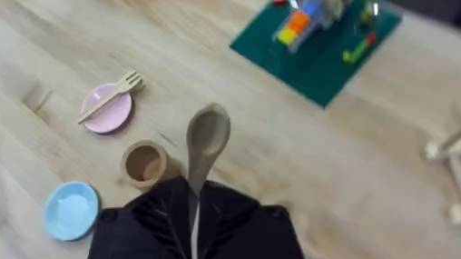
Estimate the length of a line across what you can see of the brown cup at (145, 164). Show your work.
True size ~ 5.9 cm
Opposite edges: (122, 176), (167, 154)
Size in pixels = sqrt((167 - 122)**2 + (176 - 154)**2) = 50 px
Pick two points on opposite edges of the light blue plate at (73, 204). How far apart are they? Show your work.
True size ~ 7.8 cm
Opposite edges: (71, 182), (71, 240)
Size in pixels = 240 - 182 = 58 px
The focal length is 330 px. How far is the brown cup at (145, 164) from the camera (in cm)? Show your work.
Distance = focal length * true size / size in pixels = 330 * 5.9 / 50 = 38.9 cm
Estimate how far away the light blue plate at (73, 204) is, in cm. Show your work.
Distance = focal length * true size / size in pixels = 330 * 7.8 / 58 = 44.4 cm
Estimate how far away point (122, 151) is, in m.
0.464
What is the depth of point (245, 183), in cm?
40.9
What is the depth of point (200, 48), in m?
0.488
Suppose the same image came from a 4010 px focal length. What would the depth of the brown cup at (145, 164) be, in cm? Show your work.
Distance = focal length * true size / size in pixels = 4010 * 5.9 / 50 = 473.2 cm
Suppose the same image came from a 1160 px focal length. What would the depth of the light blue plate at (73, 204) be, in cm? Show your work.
Distance = focal length * true size / size in pixels = 1160 * 7.8 / 58 = 156.0 cm
